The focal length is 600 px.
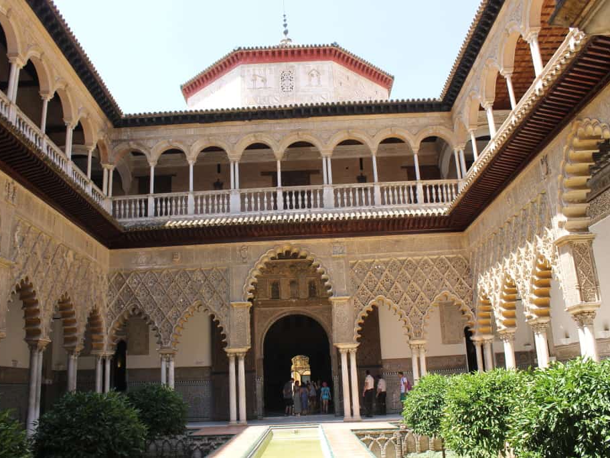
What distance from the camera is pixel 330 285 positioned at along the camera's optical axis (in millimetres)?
12340

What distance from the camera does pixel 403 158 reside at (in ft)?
49.5

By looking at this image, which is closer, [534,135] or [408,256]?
[534,135]

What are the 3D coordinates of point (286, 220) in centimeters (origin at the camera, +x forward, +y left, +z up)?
(1192, 36, 16)

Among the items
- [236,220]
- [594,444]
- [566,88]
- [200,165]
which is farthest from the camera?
[200,165]

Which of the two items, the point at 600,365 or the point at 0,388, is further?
the point at 0,388

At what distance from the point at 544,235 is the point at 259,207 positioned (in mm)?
6088

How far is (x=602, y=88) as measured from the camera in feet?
21.2

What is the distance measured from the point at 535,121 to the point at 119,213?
8688mm

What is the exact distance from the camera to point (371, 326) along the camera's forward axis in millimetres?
14371

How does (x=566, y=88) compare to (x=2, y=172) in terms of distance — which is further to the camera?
(x=2, y=172)

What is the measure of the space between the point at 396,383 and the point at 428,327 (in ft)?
5.01

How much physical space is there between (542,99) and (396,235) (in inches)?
230

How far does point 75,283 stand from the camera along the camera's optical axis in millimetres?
10822

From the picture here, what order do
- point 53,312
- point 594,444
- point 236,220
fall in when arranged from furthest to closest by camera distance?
point 236,220, point 53,312, point 594,444

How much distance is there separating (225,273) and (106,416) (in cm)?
557

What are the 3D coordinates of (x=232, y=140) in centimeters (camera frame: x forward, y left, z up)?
(1307, 158, 192)

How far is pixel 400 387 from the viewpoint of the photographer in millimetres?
13915

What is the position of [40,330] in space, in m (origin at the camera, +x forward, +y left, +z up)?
(9.38, 4.12, -1.58)

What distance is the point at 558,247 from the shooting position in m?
7.75

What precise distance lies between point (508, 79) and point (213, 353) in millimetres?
8840

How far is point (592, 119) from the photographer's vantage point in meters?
6.75

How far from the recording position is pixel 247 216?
12.5 m
